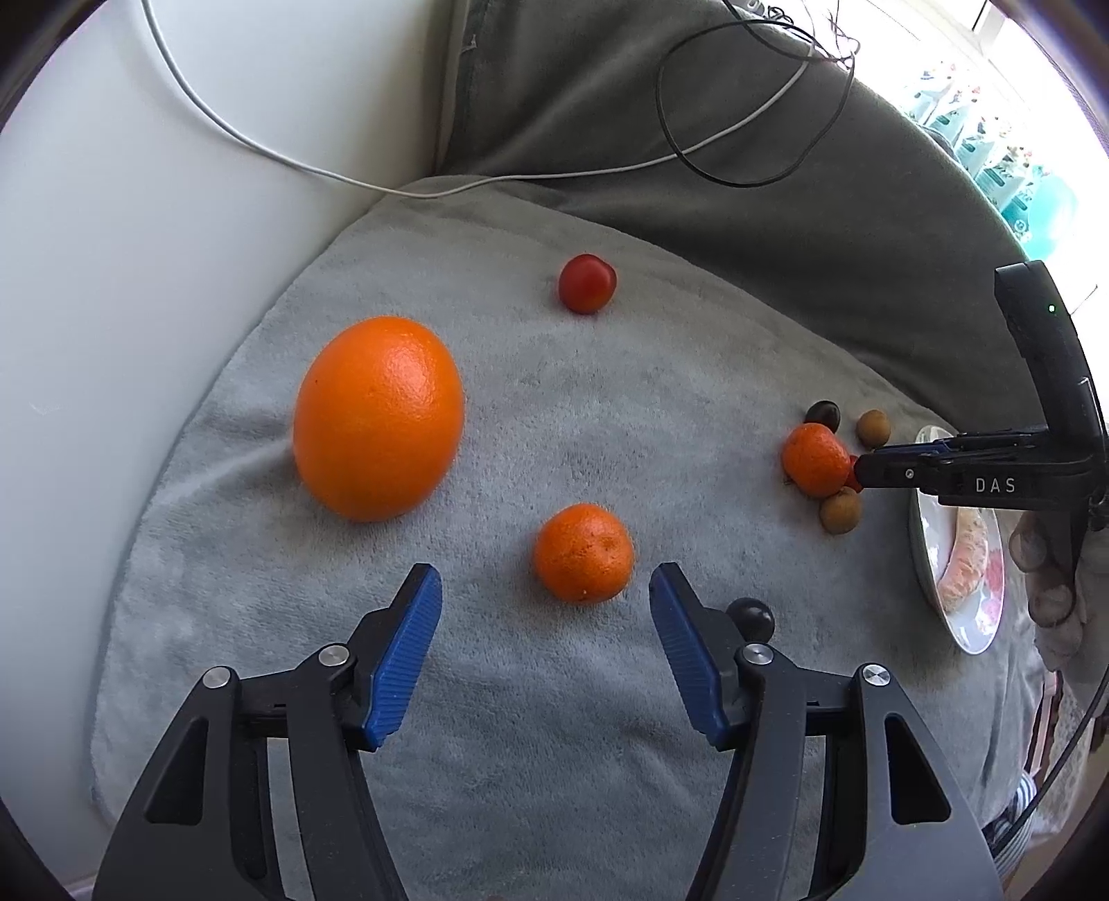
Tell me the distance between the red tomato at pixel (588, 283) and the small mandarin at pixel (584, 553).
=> 144 mm
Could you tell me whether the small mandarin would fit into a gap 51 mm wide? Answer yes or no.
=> yes
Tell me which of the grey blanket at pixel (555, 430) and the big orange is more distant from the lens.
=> the grey blanket
